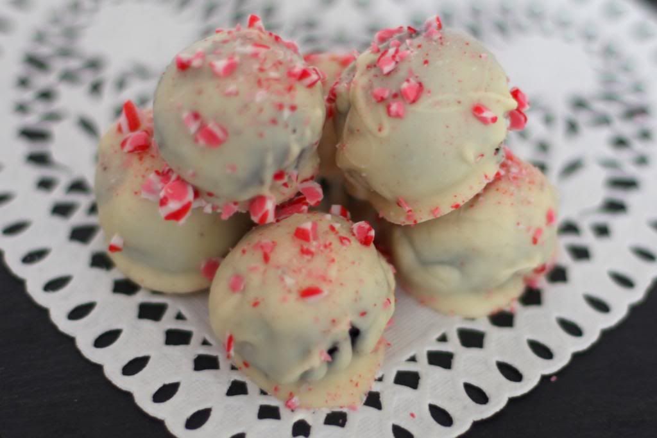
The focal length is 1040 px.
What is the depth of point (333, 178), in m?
0.215
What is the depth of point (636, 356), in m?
0.204
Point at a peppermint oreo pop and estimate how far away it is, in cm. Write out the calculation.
Pixel: (240, 118)
Endpoints: (224, 31), (260, 223)
Span in the image = sqrt((260 - 224)^2 + (223 - 31)^2) = 195 px
True span: about 3.4 cm
Depth = focal length * true span / span in the image = 1040 * 3.4 / 195 = 18.1 cm
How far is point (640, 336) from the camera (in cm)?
20.7
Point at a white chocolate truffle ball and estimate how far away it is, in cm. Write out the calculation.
Pixel: (422, 123)
Endpoints: (391, 219), (450, 30)
Span in the image = sqrt((450 - 391)^2 + (219 - 30)^2) = 198 px
True span: about 3.7 cm
Depth = focal length * true span / span in the image = 1040 * 3.7 / 198 = 19.4 cm
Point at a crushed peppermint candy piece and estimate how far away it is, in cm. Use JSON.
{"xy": [176, 200], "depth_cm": 18.7}
